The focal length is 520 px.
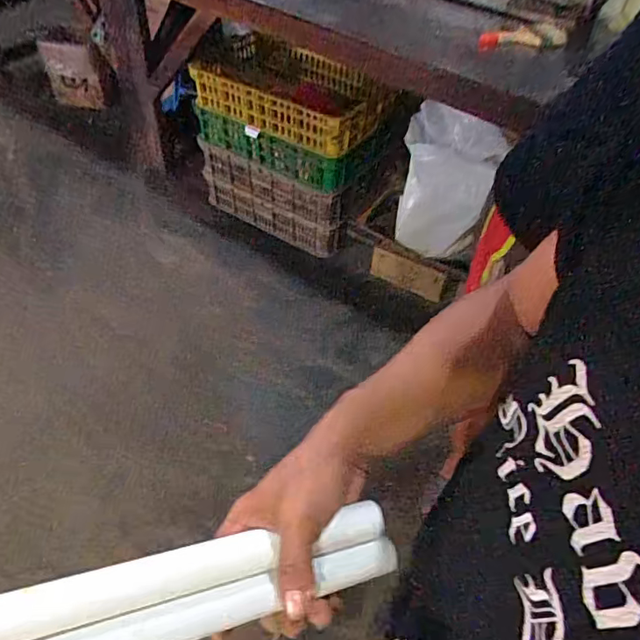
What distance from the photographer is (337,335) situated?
5.411 ft

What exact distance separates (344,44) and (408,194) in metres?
0.42

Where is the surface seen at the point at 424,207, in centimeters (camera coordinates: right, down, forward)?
(27.4, -29.5, 135.7)

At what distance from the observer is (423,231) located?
136.9 cm

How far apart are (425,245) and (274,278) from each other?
1.955 ft

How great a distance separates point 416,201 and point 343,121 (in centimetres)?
32.3

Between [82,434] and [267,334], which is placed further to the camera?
[267,334]

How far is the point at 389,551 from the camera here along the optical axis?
36.4cm

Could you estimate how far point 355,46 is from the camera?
1.37m

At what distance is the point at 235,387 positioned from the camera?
1579 mm

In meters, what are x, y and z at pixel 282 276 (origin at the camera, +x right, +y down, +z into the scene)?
(-0.129, -0.150, 1.792)

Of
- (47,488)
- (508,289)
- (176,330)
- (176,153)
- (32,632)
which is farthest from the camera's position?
(176,153)

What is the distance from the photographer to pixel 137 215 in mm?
1816

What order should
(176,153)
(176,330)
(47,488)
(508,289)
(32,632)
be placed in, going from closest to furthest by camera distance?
(32,632)
(508,289)
(47,488)
(176,330)
(176,153)

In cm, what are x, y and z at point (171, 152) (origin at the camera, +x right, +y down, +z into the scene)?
(-52.4, -58.9, 182.6)

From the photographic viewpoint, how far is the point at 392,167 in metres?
1.72

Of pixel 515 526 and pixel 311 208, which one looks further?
pixel 311 208

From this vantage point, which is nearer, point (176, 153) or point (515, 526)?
point (515, 526)

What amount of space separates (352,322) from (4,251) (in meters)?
1.20

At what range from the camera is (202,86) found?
1.67 metres

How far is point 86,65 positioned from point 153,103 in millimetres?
413

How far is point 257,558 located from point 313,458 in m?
0.07

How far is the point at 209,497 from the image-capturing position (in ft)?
4.58
